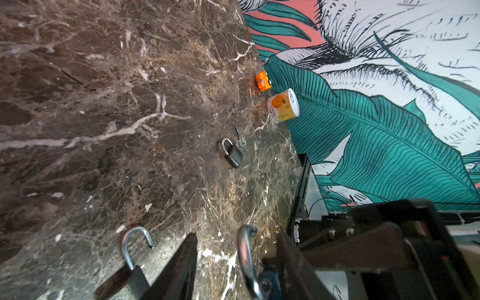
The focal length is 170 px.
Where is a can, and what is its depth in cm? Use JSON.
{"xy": [283, 106], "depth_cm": 44.2}
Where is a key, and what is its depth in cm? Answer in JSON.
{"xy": [242, 140], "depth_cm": 32.9}
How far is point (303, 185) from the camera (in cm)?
55.1
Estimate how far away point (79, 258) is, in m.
0.130
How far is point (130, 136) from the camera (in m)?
0.178
